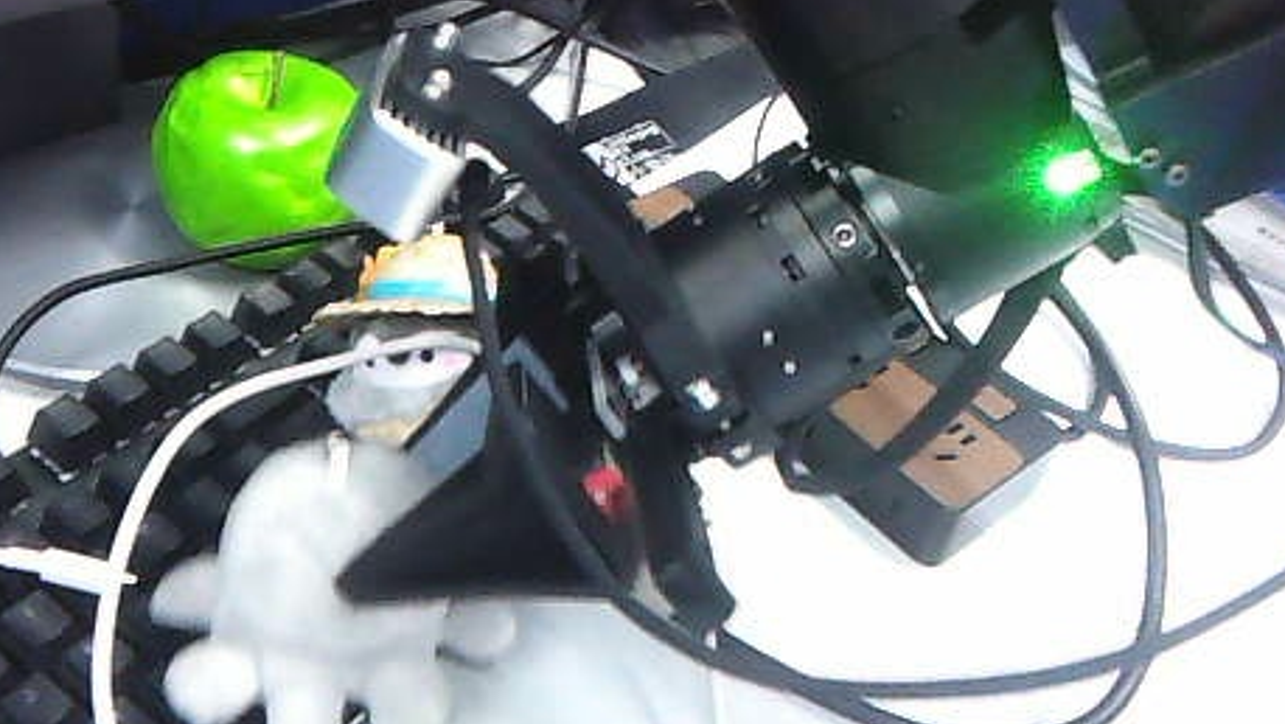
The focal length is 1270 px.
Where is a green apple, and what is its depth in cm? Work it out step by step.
Location: (253, 136)
Endpoints: (256, 49), (256, 239)
Apparent size = 239 - 49 = 190 px
True size ≈ 7.5 cm
Depth = focal length * true size / apparent size = 1270 * 7.5 / 190 = 50.1 cm
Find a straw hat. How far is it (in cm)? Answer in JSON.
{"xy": [413, 301], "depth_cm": 36.9}
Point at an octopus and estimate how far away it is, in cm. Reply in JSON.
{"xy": [301, 610], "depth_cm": 31.7}
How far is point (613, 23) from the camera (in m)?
0.739
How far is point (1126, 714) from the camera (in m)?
0.417
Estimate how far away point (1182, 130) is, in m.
0.244
